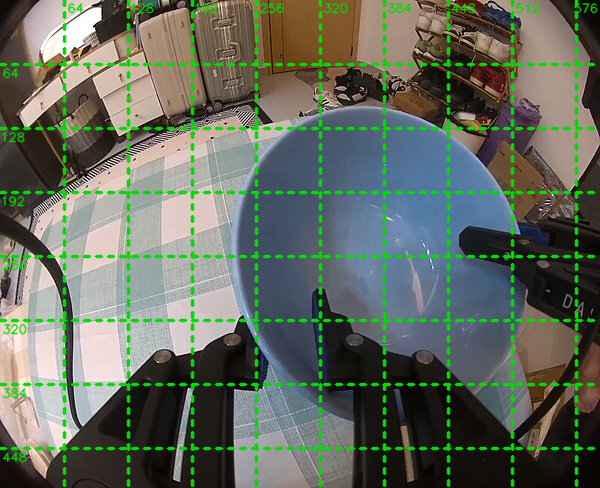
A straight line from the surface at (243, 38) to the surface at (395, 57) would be 1.34 meters long.
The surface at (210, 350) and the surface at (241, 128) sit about 1.35 meters from each other.
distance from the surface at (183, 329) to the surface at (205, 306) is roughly 0.04 meters
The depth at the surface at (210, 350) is 0.07 meters.
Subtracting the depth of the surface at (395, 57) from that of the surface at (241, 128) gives -0.22 meters.
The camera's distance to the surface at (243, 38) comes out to 1.00 meters.
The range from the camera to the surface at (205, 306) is 0.22 meters.
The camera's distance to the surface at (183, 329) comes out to 0.21 meters.
